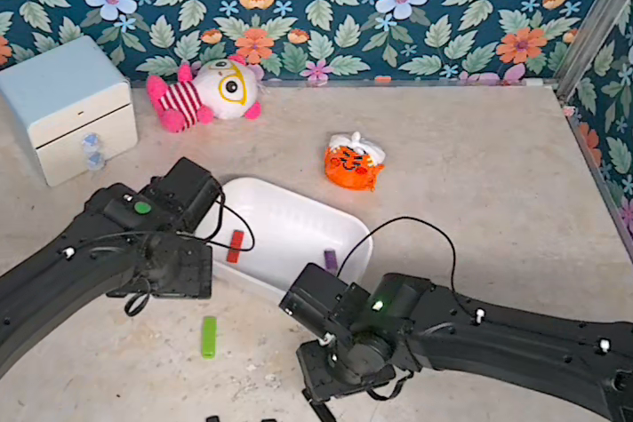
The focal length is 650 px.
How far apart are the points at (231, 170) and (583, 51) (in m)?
0.677
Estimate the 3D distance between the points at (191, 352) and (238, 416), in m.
0.107
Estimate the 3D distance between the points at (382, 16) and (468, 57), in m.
0.198
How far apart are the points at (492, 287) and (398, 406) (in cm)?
24.3
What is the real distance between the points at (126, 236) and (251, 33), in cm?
67.5
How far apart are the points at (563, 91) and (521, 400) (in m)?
0.638
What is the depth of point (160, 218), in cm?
60.3
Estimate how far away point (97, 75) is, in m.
1.030
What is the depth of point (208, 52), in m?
1.218
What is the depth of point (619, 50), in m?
1.121
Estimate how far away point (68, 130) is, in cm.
101.3
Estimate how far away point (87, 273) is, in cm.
53.8
